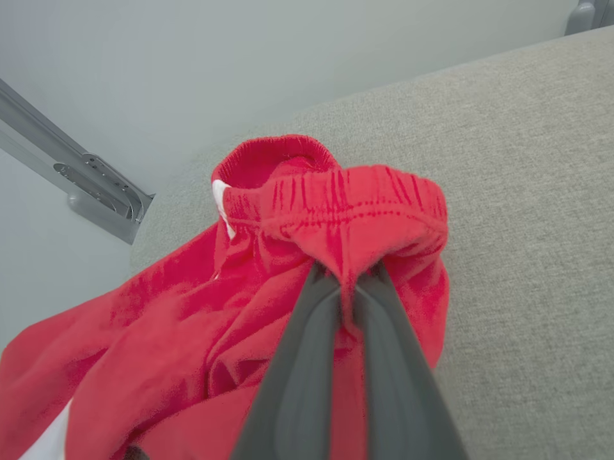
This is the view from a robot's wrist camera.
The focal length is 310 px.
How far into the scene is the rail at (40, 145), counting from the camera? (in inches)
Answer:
21.7 inches
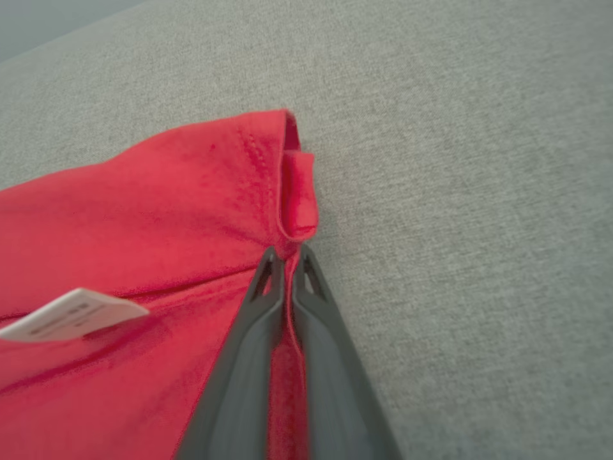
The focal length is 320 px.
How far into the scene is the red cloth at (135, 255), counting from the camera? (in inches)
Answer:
4.8 inches
